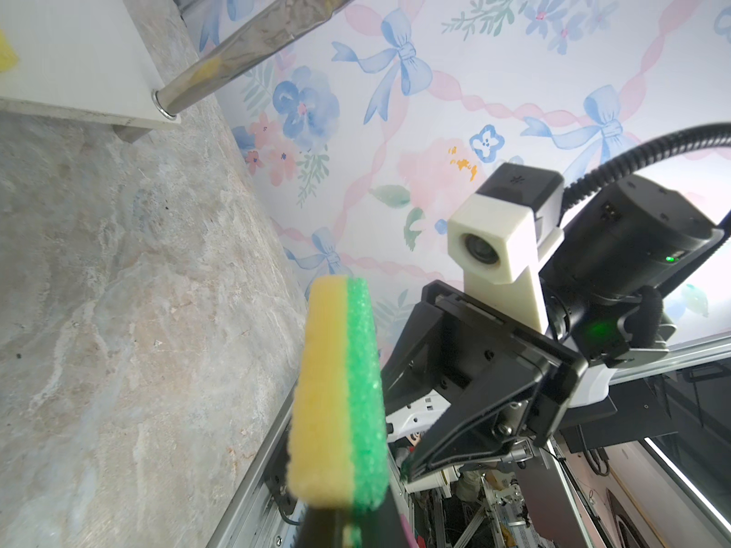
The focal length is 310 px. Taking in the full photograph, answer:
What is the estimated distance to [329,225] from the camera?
709mm

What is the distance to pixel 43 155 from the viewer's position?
263mm

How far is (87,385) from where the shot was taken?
0.775 feet

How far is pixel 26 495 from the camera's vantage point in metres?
0.18

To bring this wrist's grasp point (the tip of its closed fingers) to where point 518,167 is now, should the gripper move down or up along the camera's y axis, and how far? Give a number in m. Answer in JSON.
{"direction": "up", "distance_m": 0.099}

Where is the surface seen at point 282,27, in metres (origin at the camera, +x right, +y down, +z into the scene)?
(-0.082, -0.223, 0.299)

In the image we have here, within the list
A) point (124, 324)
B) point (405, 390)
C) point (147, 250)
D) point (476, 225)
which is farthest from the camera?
point (147, 250)

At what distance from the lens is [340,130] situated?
2.159 ft

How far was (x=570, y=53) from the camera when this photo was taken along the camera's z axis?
57.4cm

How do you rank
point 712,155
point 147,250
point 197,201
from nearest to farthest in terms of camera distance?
point 147,250 → point 197,201 → point 712,155

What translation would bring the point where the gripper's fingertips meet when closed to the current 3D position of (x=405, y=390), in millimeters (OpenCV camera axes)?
(31, 18, 108)

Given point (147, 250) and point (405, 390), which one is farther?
point (147, 250)

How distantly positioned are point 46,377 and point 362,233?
0.56 metres

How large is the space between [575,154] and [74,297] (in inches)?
30.28

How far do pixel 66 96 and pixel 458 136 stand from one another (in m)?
0.59

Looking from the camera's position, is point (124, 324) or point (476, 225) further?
point (124, 324)

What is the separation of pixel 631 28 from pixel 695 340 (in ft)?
1.91

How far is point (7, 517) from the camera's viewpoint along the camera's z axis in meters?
0.17

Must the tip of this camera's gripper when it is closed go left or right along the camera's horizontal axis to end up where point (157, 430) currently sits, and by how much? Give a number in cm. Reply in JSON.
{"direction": "left", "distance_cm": 19.2}

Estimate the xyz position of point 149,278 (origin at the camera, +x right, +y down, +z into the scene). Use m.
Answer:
(-0.238, 0.005, 0.324)

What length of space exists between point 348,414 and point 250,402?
0.40 meters

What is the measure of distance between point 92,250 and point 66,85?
0.418 ft

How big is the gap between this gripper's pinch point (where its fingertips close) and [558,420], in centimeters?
14.9

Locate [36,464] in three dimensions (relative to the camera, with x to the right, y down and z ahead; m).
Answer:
(-0.224, 0.121, 0.193)

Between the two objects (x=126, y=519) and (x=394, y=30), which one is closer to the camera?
(x=126, y=519)

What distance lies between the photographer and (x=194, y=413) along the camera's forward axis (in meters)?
0.32

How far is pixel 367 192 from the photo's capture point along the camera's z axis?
68.0 centimetres
